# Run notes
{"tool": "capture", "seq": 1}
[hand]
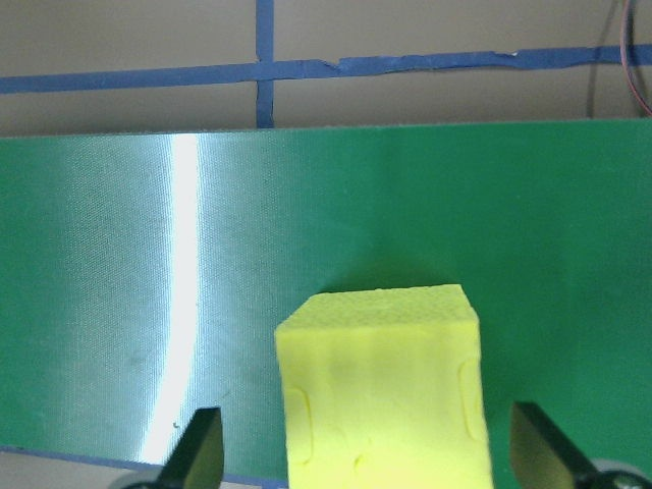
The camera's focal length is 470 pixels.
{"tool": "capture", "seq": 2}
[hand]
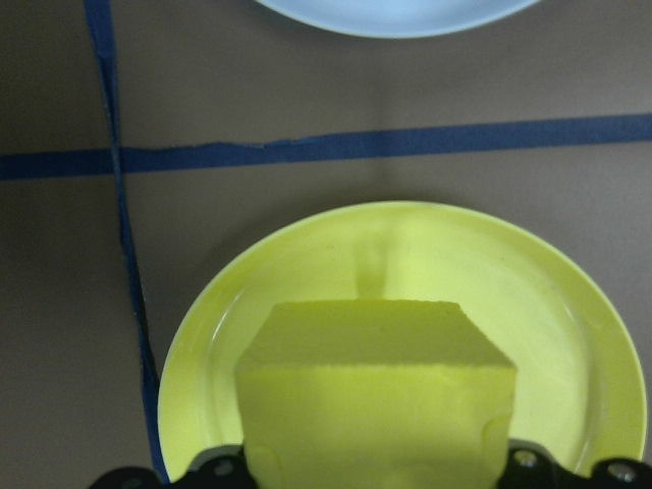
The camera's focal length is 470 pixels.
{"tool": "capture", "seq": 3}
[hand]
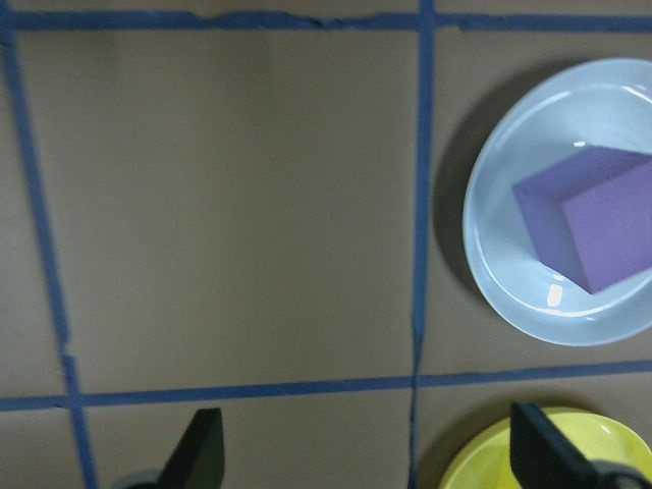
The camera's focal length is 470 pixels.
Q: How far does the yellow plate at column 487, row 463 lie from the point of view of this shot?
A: ~0.366 m
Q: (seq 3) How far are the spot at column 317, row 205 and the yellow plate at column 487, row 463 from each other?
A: ~0.243 m
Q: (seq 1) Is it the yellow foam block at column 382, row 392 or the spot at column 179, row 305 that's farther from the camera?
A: the spot at column 179, row 305
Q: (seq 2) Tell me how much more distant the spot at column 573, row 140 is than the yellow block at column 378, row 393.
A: ~0.082 m
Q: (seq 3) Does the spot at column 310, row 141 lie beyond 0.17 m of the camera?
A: yes
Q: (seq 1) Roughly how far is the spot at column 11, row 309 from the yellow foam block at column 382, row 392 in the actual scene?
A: ~0.189 m
